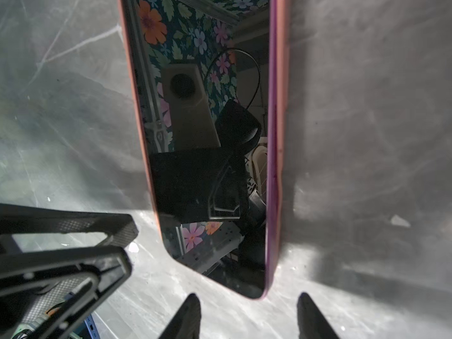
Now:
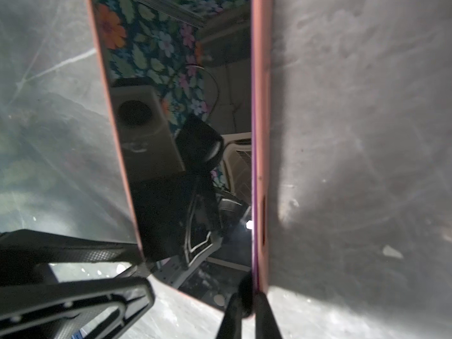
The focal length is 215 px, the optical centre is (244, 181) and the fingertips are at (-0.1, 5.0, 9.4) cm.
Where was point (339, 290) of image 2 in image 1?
[346, 260]
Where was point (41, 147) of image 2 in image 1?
[58, 127]
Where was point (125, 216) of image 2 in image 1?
[140, 194]
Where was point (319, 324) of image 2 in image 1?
[326, 295]
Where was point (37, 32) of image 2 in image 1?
[60, 12]
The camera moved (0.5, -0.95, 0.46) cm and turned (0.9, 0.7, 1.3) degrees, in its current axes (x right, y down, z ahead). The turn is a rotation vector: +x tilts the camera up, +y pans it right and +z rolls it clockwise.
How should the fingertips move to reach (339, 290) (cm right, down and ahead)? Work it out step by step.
In image 1: (346, 260)
Lens distortion: small
With the camera's turn undone = (346, 260) rotated by (-0.9, -0.7, -1.3) degrees = (345, 261)
Disparity in y = 261 - 290 = -29 px
Pixels from centre = 261 - 181 = 80 px
Depth = (focal length × move down - pixels from centre × move ahead) / disparity = (215 × (-0.95) - 80 × 0.46) / (-29) = (-204.25 - 36.8) / (-29) = -241.05 / (-29) = 8.3 cm
Right of the camera ≈ 3.6 cm
Down from the camera ≈ 3.9 cm
From the fingertips = (right, down, depth) - fingertips = (3.6, 3.9, 8.3) - (-0.1, 5.0, 9.4) = (3.7, -1.1, -1.1) cm
Would the fingertips close on that exact spot? maybe
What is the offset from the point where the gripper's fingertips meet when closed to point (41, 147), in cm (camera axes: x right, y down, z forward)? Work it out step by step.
In image 1: (58, 127)
Lens distortion: small, but non-square pixels can throw off triangulation
Depth ≈ 15.7 cm
Right of the camera ≈ -15.0 cm
Down from the camera ≈ -2.3 cm
From the fingertips = (right, down, depth) - fingertips = (-15.0, -2.3, 15.7) - (-0.1, 5.0, 9.4) = (-14.9, -7.3, 6.3) cm
Would the fingertips close on that exact spot? no
